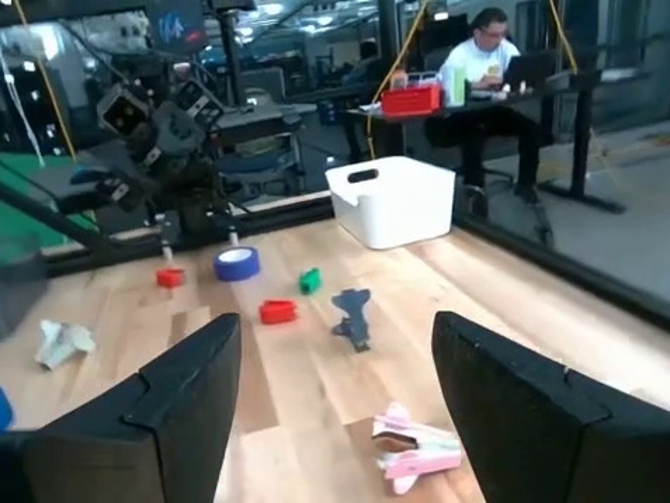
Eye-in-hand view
Seen from the camera, of the spot at <562, 285> and the spot at <412, 190> the further one is the spot at <412, 190>.
Seen from the camera, of the spot at <582, 124> and the spot at <49, 375> the further one is the spot at <582, 124>.
Seen from the camera, of the spot at <429, 92> and the spot at <312, 45> the further one is the spot at <312, 45>.
Relative to the camera, the spot at <634, 221> sits at a depth of 9 ft.
Straight-line distance, the spot at <429, 92> to the spot at <312, 45>: 5 ft.
Taking depth into account, the spot at <562, 285> and the spot at <582, 124> are 10 ft apart.
